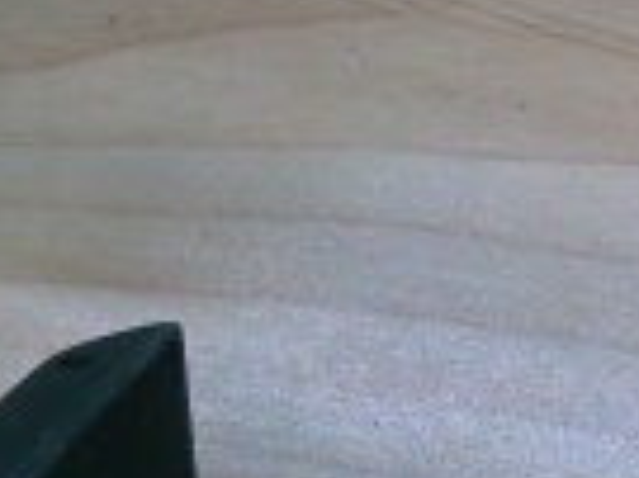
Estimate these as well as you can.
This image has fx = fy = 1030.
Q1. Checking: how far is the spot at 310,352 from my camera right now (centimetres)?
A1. Somewhere near 14.6 cm.

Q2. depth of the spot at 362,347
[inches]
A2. It's roughly 5.7 in from the lens.

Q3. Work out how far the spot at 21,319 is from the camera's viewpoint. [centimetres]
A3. About 15.6 cm from the camera.

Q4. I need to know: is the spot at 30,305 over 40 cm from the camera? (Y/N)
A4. N.

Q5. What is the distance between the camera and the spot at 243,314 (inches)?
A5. Close to 5.9 in.

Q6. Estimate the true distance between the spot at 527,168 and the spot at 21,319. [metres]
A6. Close to 0.078 m.

